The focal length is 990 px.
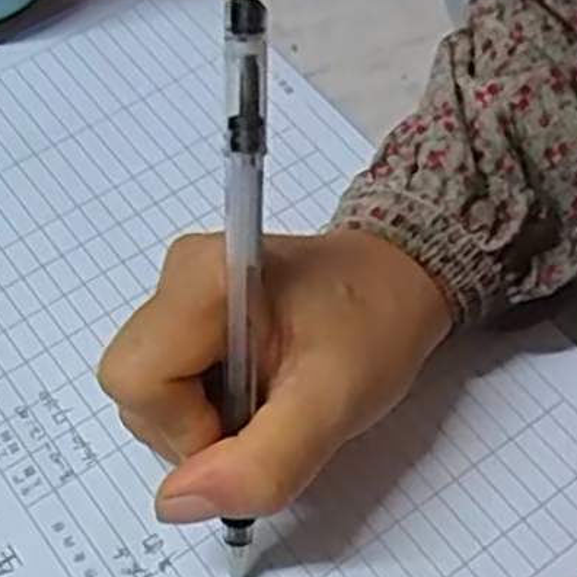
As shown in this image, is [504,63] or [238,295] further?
[504,63]

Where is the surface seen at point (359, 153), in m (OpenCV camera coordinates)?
(0.026, -0.050, 0.379)

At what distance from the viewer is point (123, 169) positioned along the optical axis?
0.365 m

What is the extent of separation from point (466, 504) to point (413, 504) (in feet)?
0.055

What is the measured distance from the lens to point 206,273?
0.252 m

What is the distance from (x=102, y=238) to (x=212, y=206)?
4.1 cm

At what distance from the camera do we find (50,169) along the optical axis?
362 mm

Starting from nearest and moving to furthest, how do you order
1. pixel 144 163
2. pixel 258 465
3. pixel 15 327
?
pixel 258 465
pixel 15 327
pixel 144 163

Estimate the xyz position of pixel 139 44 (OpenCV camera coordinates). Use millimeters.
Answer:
(-60, -97, 400)

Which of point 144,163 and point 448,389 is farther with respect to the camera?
point 144,163

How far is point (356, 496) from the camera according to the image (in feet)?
1.007

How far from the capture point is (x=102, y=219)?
35.4 cm

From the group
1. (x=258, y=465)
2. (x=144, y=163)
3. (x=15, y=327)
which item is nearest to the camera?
(x=258, y=465)

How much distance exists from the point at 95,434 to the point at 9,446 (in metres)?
0.027

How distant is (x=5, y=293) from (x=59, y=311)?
0.020 metres

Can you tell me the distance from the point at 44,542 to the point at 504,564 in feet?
0.454

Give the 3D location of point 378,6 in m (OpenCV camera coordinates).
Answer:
(0.036, -0.116, 0.424)

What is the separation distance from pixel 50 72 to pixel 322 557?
8.51 inches

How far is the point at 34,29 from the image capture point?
396mm

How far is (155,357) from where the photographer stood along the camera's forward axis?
0.793 ft

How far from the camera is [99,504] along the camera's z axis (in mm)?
297

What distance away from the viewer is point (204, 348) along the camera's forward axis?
0.248 m

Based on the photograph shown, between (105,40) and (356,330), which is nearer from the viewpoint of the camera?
(356,330)
